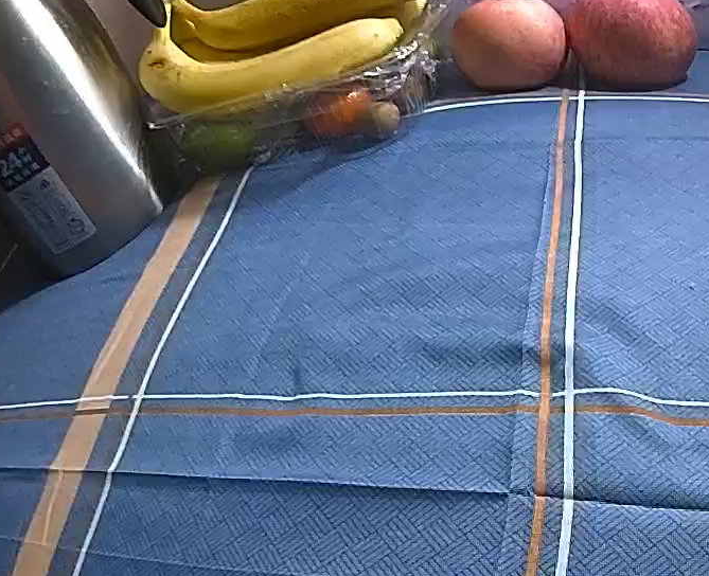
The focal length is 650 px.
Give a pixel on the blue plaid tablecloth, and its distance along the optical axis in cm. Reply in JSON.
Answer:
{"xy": [358, 499], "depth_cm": 22.8}

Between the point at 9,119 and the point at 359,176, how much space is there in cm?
22.2

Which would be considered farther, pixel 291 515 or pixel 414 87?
pixel 414 87

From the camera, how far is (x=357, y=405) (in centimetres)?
26.0

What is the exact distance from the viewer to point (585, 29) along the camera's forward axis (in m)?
0.373

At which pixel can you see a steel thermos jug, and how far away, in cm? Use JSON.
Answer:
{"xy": [25, 96], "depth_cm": 35.6}

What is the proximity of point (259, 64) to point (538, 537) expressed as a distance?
0.321 metres

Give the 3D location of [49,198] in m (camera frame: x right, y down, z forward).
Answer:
(-0.197, -0.071, 0.391)

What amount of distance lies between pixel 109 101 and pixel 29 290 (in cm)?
14.7

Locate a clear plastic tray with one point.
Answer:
(296, 111)

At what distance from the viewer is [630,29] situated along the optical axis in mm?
352

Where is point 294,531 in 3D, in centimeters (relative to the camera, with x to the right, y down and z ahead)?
(-2.4, 8.8, 22.8)

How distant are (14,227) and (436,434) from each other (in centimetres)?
33.3

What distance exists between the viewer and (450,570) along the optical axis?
0.197m

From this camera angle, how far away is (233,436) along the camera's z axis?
27.1cm

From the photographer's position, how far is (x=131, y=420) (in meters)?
0.300

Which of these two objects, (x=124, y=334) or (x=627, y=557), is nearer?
(x=627, y=557)

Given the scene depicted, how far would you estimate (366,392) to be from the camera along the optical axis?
26.3 centimetres

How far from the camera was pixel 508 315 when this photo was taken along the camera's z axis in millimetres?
268

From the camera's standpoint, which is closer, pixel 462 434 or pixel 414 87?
pixel 462 434
